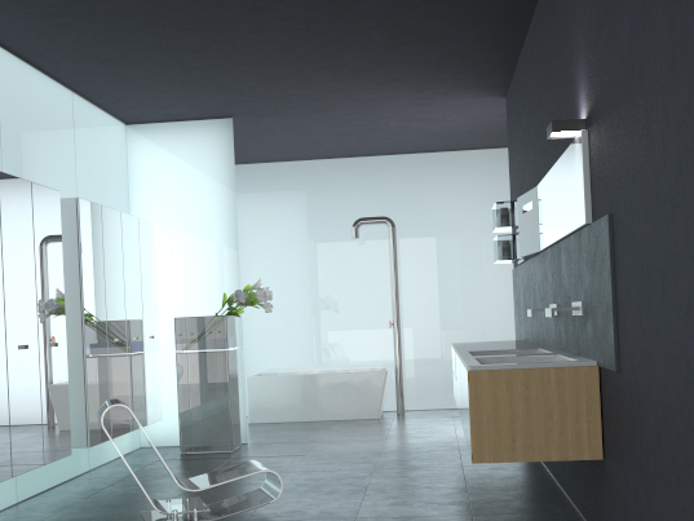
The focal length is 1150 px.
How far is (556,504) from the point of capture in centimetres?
812

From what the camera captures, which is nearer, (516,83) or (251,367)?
(516,83)

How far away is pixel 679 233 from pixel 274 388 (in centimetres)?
1180

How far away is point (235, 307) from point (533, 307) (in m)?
3.50

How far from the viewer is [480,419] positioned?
257 inches

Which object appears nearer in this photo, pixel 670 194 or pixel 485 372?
pixel 670 194

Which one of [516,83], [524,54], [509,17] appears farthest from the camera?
[516,83]

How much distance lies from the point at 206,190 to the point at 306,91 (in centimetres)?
196

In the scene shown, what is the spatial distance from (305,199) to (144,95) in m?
5.50

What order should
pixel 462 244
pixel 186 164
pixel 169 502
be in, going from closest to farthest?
pixel 169 502 → pixel 186 164 → pixel 462 244

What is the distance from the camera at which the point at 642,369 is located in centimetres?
519

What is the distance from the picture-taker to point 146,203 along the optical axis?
13312 mm

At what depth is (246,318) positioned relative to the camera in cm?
1702

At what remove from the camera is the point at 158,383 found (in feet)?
41.3

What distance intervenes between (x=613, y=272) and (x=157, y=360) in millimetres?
7614

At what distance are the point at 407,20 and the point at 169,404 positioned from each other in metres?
5.80

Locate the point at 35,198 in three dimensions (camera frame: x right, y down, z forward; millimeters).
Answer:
(-2448, -487, 8948)

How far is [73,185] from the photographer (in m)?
11.2

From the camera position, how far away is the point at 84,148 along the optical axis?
11.7 metres

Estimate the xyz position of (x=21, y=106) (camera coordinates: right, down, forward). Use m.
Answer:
(-2.82, -1.33, 9.90)

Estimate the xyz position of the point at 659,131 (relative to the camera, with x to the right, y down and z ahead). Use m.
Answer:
(1.24, -0.51, 4.62)

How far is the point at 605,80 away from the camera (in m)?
5.92

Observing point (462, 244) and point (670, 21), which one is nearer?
point (670, 21)
